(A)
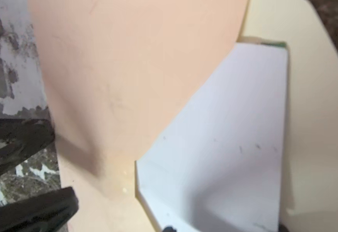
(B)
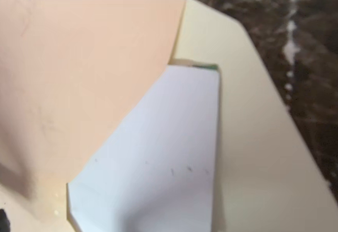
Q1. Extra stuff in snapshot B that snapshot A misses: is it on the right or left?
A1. right

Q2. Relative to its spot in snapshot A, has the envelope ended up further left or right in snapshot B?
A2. left

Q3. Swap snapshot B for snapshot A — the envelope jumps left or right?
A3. right

